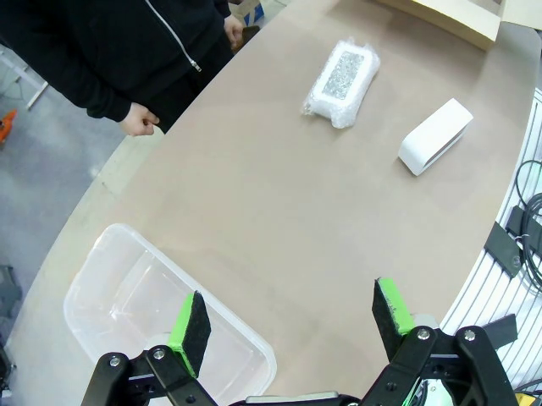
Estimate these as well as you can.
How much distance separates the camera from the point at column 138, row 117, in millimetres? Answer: Around 678 millimetres.
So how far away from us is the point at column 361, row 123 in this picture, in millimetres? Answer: Around 503 millimetres.
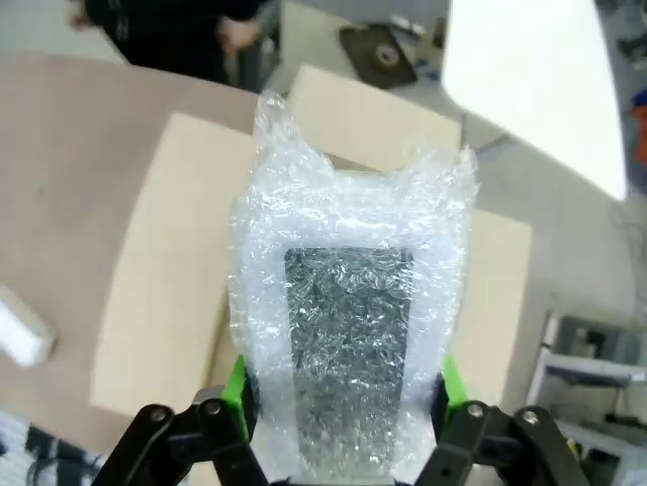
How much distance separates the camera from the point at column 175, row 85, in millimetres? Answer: Around 503 millimetres.
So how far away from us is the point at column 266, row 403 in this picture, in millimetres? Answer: Around 122 millimetres.
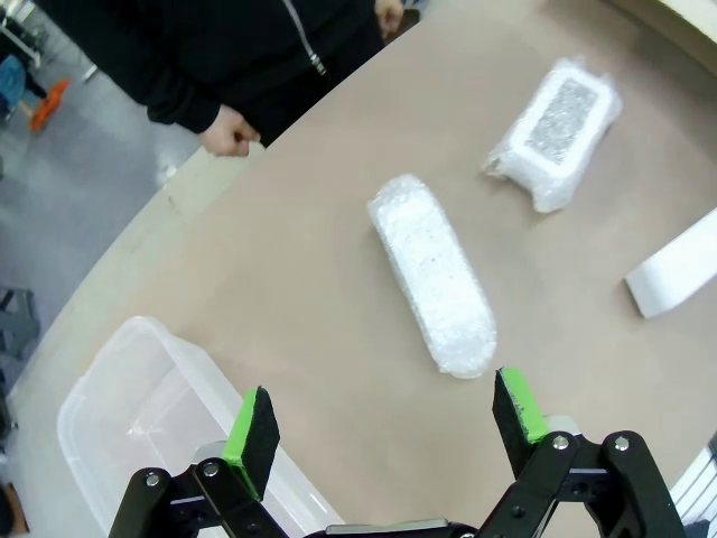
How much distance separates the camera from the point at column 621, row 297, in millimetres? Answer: Around 337 millimetres.
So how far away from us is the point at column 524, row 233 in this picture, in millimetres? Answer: Around 376 millimetres.
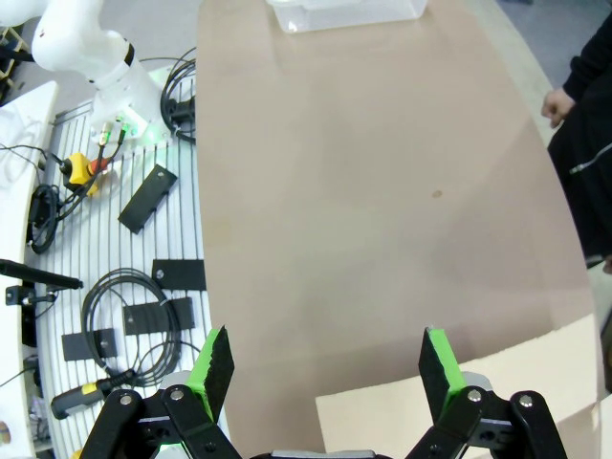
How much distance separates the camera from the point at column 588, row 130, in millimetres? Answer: Around 466 millimetres.
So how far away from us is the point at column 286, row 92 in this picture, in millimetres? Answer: Around 560 millimetres.
